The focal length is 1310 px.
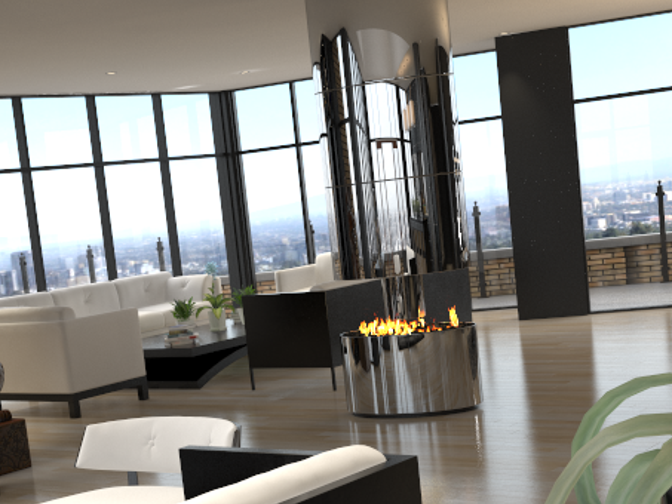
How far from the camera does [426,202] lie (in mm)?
8165

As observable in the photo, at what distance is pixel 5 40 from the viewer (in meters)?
8.94

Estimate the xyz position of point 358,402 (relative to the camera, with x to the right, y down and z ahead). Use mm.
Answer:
(143, 966, 8428)

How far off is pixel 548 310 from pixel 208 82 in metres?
4.17

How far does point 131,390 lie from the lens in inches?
431

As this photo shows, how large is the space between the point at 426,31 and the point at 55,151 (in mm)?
5867

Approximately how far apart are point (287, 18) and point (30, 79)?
281 cm

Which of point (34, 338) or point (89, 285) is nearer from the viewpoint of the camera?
point (34, 338)

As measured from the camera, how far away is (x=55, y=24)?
854cm

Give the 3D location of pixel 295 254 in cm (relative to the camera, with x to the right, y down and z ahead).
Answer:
(-46, 3, 1501)

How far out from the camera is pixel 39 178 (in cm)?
1278

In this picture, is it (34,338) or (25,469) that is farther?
(34,338)

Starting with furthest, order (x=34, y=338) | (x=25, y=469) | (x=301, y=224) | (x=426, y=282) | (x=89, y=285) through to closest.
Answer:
(x=301, y=224)
(x=89, y=285)
(x=426, y=282)
(x=34, y=338)
(x=25, y=469)

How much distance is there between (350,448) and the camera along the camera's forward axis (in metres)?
3.36

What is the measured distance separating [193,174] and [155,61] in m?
3.38

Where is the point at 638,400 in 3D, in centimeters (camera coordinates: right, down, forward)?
(181, 90, 807)

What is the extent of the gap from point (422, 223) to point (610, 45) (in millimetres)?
5424

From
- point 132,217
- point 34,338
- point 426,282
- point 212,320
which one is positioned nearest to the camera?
point 34,338

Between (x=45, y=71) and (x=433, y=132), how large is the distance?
4215 mm

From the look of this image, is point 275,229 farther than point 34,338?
Yes

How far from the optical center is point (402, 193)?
816cm

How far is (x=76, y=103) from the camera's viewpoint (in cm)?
1325

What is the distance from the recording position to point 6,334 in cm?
1001
